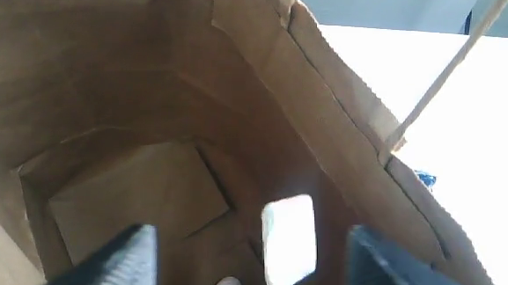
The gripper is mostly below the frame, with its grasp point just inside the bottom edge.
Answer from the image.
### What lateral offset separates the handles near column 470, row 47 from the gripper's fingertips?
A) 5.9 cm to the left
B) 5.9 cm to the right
B

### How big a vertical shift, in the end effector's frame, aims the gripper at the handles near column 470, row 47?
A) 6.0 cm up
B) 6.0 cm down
A

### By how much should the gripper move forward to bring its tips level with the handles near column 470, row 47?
1.9 cm.

